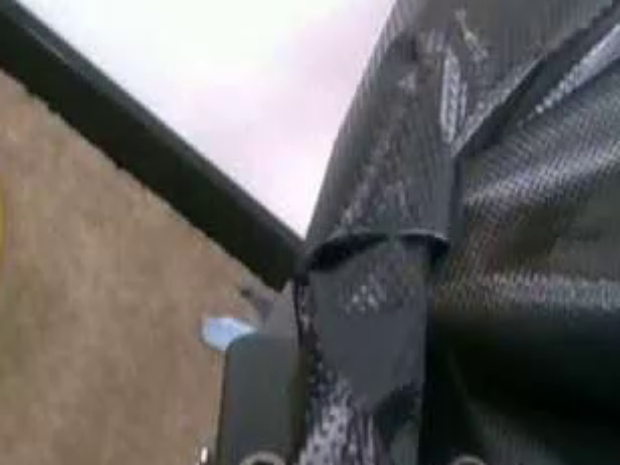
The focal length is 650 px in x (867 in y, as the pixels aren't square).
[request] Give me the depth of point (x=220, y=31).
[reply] 42.4 cm
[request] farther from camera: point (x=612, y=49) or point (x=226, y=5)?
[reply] Point (x=226, y=5)
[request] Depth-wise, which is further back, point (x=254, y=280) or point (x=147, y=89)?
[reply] Point (x=254, y=280)
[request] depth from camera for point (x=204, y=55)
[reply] 43.8 cm
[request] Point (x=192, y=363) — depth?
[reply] 48.8 cm
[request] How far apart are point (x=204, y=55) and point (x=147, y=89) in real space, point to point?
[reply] 5.3 cm
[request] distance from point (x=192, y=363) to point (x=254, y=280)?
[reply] 8.5 cm
